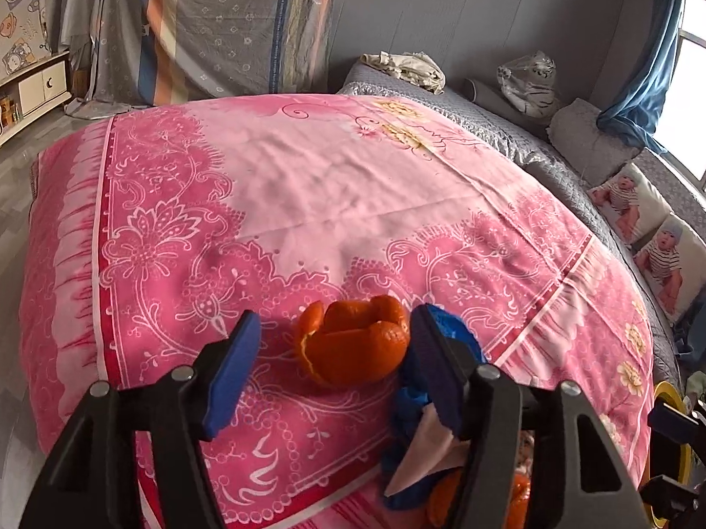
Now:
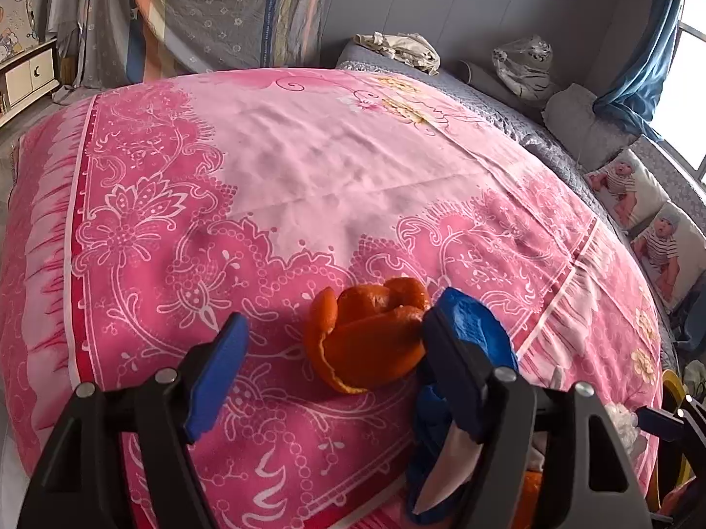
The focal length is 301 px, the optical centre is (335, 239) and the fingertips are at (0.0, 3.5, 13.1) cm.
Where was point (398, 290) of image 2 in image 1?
[378, 307]
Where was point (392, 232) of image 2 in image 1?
[382, 254]
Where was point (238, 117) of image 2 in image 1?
[246, 146]
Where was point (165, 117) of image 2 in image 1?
[179, 144]
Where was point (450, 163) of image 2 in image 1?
[443, 188]
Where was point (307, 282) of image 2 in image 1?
[304, 297]
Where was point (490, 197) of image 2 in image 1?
[481, 219]
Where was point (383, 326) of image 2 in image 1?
[362, 337]
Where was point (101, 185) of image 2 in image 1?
[123, 207]
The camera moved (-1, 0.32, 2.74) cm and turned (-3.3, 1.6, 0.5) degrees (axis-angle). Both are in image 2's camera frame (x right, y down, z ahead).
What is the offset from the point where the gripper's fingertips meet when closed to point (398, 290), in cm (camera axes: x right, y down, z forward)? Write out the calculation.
Match in image 1: (378, 307)
Lens distortion: small
With the camera's turn undone = (378, 307) rotated by (3.3, -1.6, -0.5) degrees = (370, 288)
Parallax in x = 370 - 398 = -28 px
Pixels from centre = 370 - 335 = 35 px
Depth = (focal length · move right - pixels from centre · move ahead) / parallax = (301 · (-1) - 35 · 2.74) / (-28) = (-301 - 95.9) / (-28) = -396.9 / (-28) = 14.2 cm
Right of the camera = (x - centre x) · depth / focal length = (398 - 335) · 14.2 / 301 = 3.0 cm
Down from the camera = (y - centre y) · depth / focal length = (290 - 239) · 14.2 / 301 = 2.4 cm
Offset = (right, down, depth) - fingertips = (3.0, 2.4, 14.2) - (0.0, 3.5, 13.1) = (3.0, -1.1, 1.1) cm
Would closing now pinch that exact spot? maybe
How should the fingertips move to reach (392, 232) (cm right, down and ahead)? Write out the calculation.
Match in image 1: (382, 254)
Lens distortion: small
With the camera's turn undone = (382, 254) rotated by (3.3, -1.6, -0.5) degrees = (373, 236)
Parallax in x = 373 - 392 = -19 px
Pixels from centre = 373 - 335 = 38 px
Depth = (focal length · move right - pixels from centre · move ahead) / parallax = (301 · (-1) - 38 · 2.74) / (-19) = (-301 - 104.12) / (-19) = -405.12 / (-19) = 21.3 cm
Right of the camera = (x - centre x) · depth / focal length = (392 - 335) · 21.3 / 301 = 4.0 cm
Down from the camera = (y - centre y) · depth / focal length = (232 - 239) · 21.3 / 301 = -0.5 cm
Offset = (right, down, depth) - fingertips = (4.0, -0.5, 21.3) - (0.0, 3.5, 13.1) = (4.0, -4.0, 8.2) cm
Would closing now pinch that exact spot? no
